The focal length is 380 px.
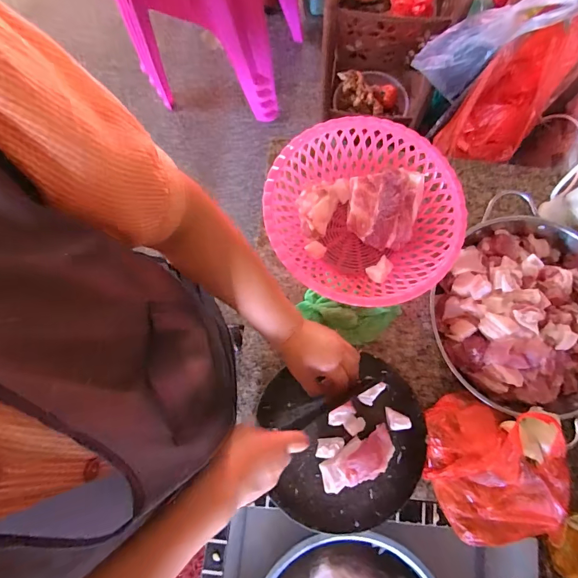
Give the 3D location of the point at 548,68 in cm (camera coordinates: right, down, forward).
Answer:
(45.7, -38.8, 65.2)

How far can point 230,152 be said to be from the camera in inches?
59.51

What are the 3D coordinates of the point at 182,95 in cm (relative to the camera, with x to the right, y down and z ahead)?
(-44.2, -80.3, 157.6)

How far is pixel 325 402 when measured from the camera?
0.56 meters

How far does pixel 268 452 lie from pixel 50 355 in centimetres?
28.9

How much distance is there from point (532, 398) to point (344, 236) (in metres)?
0.38

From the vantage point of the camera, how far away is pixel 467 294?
589mm

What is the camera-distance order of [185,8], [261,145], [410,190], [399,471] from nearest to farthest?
1. [399,471]
2. [410,190]
3. [185,8]
4. [261,145]

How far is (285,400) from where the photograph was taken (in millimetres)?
576

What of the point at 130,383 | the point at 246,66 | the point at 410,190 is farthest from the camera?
the point at 246,66

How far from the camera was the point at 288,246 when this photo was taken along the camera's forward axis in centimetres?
60.7

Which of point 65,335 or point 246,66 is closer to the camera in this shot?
point 65,335

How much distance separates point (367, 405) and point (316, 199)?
0.34 meters

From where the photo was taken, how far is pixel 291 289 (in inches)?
25.71

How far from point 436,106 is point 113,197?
117.1 cm

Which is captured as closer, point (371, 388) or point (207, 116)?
point (371, 388)

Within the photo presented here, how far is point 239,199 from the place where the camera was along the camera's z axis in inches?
57.51

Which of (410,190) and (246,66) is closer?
(410,190)

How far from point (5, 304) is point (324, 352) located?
0.38m

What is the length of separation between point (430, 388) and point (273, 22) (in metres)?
1.64

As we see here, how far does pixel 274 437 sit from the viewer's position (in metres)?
0.45

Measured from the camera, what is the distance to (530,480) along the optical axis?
510 mm

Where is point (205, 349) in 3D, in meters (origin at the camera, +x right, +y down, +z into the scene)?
(-0.085, 0.063, 0.390)
